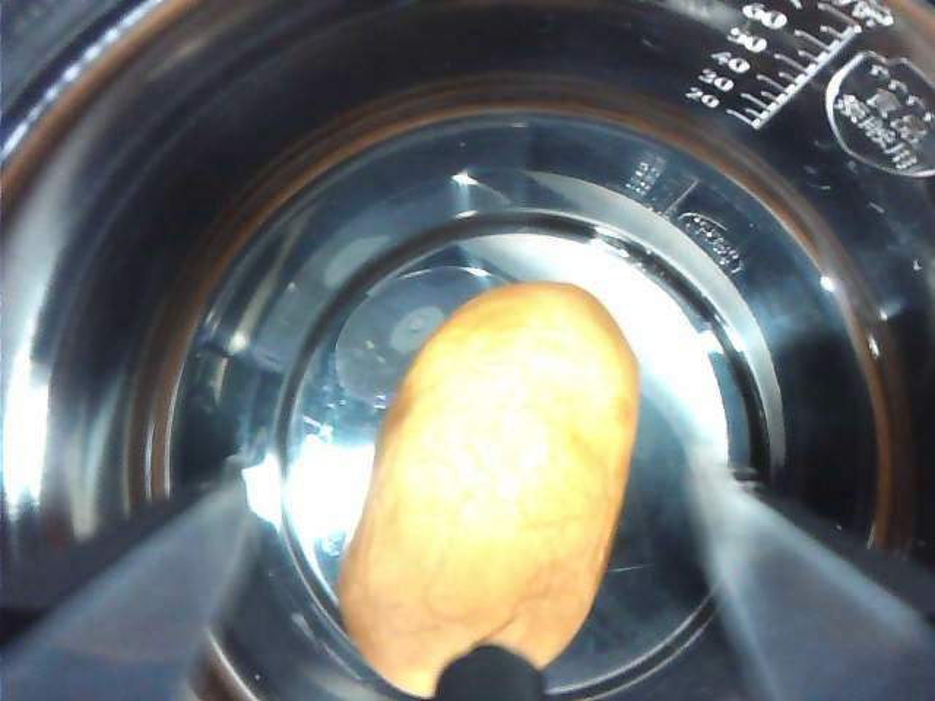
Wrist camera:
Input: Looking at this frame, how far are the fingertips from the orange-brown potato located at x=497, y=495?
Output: The gap is 18 millimetres.
